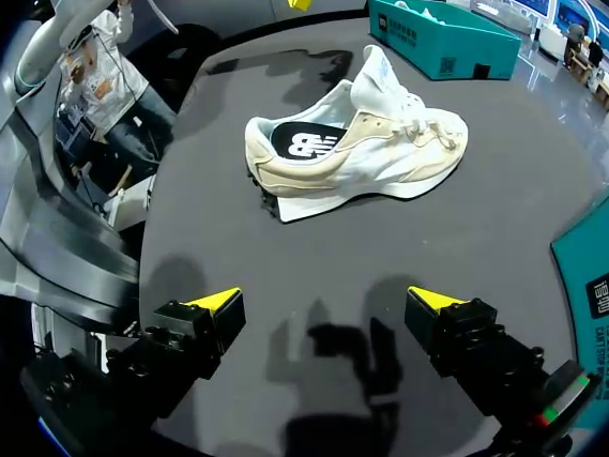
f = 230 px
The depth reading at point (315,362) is 20.7 centimetres.
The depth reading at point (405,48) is 38.3 centimetres.
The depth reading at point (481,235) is 21.5 centimetres.
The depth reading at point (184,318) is 6.8 centimetres.
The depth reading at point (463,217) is 23.0 centimetres.
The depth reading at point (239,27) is 156.5 centimetres.
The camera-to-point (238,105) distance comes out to 43.0 centimetres.
